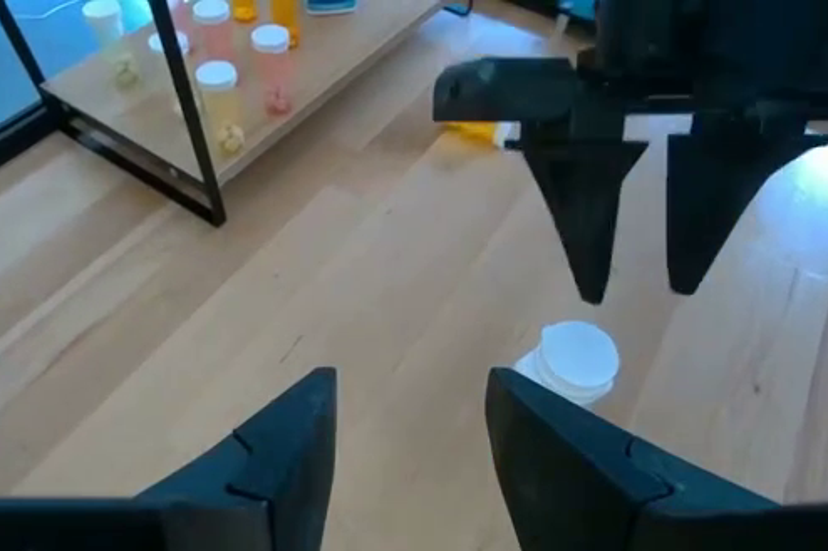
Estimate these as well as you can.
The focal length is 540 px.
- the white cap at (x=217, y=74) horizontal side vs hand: left
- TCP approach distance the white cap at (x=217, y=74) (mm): 303
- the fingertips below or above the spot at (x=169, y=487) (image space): above
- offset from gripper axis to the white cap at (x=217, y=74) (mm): left by 107; up by 78
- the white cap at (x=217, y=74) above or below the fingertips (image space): above
